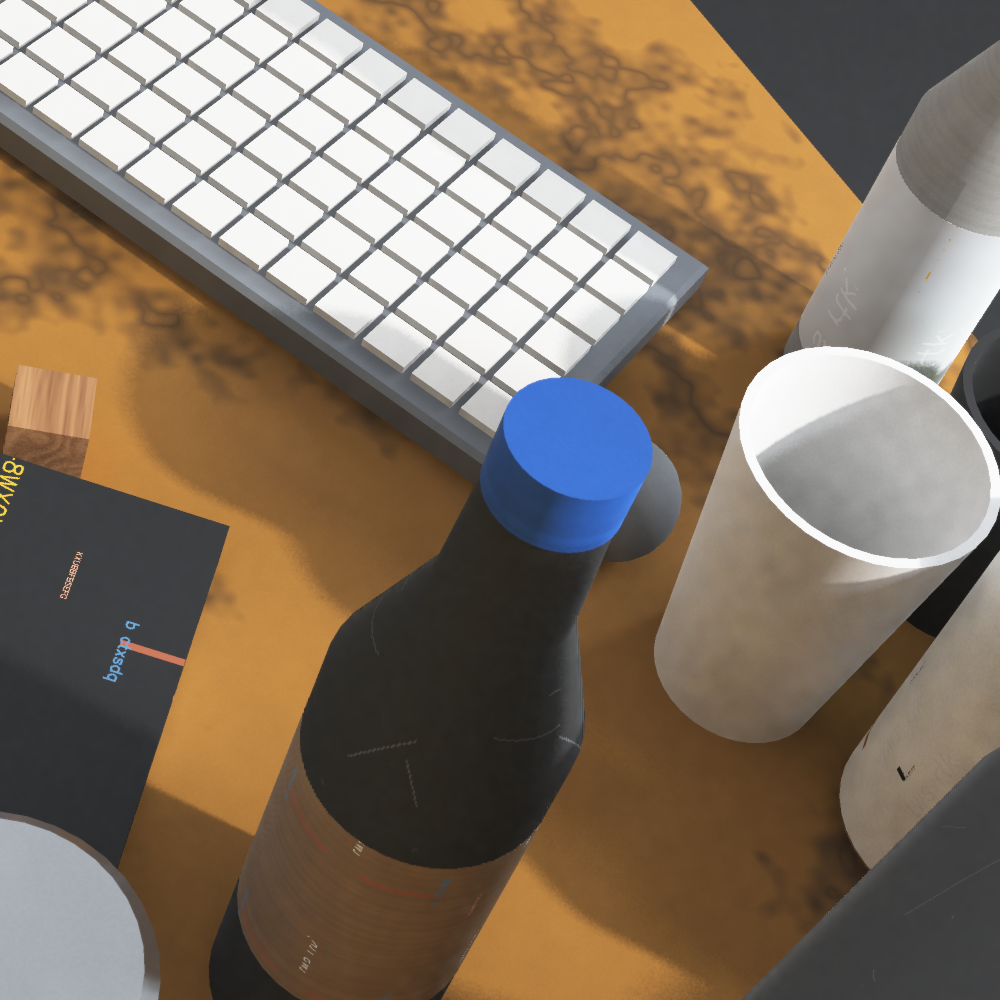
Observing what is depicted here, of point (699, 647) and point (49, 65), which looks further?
point (49, 65)

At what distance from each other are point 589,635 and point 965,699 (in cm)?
13.0

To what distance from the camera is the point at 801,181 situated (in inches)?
35.02

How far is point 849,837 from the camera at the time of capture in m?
0.711

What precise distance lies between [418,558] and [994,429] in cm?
18.7

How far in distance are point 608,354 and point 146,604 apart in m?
0.191

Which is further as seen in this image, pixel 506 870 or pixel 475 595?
pixel 506 870

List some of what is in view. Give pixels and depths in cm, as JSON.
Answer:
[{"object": "block", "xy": [50, 419], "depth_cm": 70.1}]

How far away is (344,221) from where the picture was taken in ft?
2.599

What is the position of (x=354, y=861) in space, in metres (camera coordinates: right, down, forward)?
(-0.032, 0.080, 0.543)

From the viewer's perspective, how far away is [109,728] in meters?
0.650

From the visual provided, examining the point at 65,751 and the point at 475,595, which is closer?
the point at 475,595

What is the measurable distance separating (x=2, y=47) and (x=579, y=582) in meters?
0.393

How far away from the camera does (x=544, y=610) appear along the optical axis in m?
0.488

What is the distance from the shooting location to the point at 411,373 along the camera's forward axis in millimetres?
762

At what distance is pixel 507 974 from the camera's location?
2.161ft

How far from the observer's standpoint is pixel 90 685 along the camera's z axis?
656 millimetres

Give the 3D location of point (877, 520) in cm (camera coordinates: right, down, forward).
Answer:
(11.1, 0.6, 71.6)
